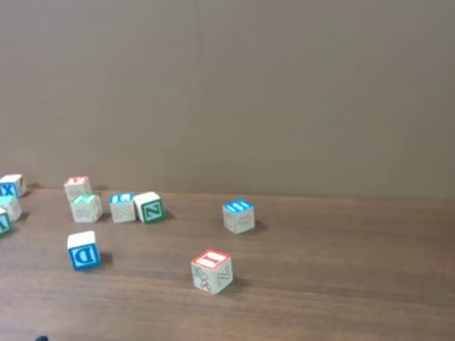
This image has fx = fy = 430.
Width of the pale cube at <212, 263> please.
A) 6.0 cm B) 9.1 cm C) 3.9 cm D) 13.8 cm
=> C
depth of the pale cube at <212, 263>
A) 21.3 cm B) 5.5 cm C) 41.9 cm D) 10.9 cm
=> C
